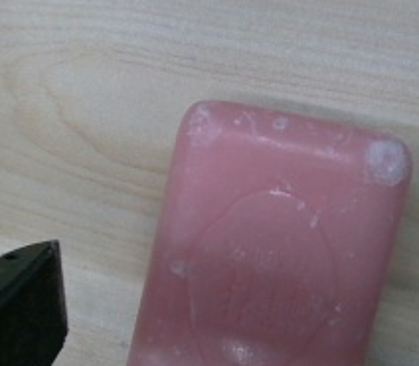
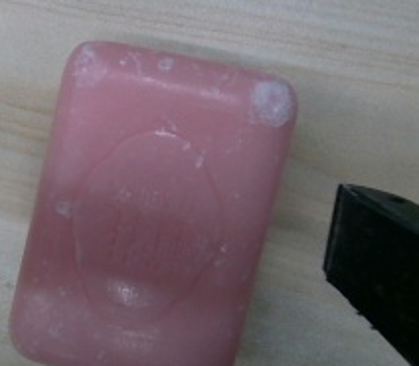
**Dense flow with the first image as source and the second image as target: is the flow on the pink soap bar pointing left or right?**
left

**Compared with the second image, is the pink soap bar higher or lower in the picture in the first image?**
lower

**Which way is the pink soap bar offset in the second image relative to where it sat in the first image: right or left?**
left

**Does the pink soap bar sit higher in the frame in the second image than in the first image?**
yes

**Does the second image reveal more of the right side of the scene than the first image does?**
yes

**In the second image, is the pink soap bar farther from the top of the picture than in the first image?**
no

